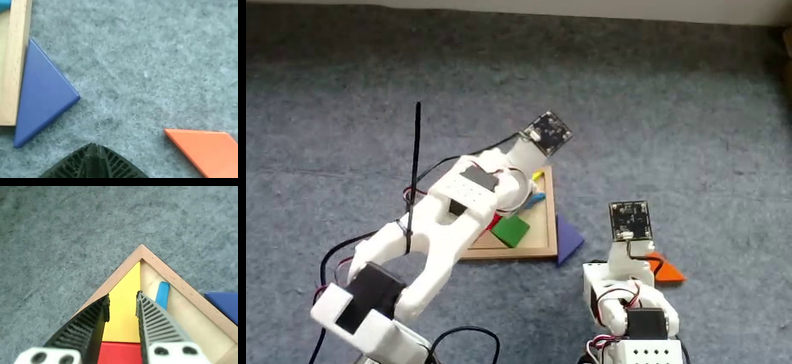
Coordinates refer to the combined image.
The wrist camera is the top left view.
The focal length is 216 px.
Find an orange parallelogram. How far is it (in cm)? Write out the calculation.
Pixel: (218, 159)
Endpoints: (201, 173), (235, 140)
Span in pixels = √((235 - 201)² + (173 - 140)²) = 47 px
Real span ≈ 2.7 cm
Depth = focal length × real span / span in pixels = 216 × 2.7 / 47 = 12.4 cm
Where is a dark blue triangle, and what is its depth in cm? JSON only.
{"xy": [40, 96], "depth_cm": 12.6}
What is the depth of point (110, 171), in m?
0.101
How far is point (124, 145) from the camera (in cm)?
13.2
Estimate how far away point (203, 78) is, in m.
0.139
